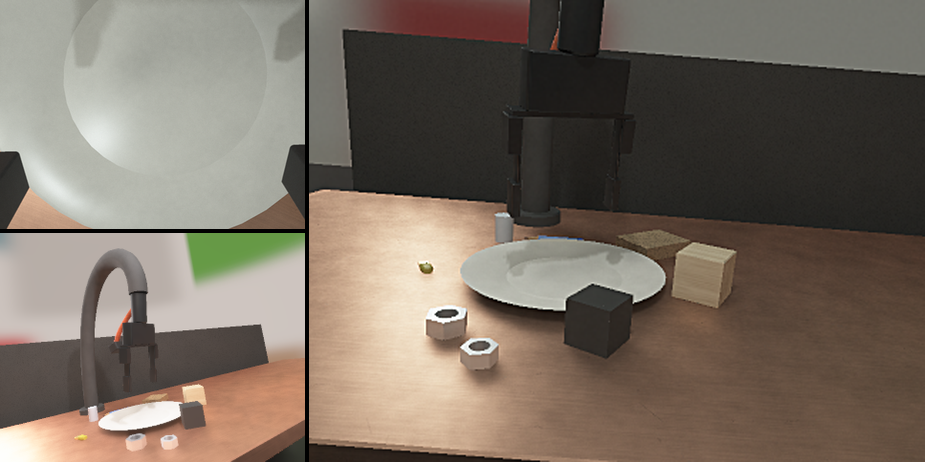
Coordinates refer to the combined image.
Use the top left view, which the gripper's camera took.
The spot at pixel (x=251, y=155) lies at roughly 20.4 cm from the camera.
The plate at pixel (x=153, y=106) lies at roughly 19.5 cm from the camera.
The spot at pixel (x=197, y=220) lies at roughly 21.4 cm from the camera.
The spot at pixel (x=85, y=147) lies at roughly 20.1 cm from the camera.
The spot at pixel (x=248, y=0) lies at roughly 17.4 cm from the camera.
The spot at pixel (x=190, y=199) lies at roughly 21.2 cm from the camera.
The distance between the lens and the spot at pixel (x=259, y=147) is 20.3 cm.
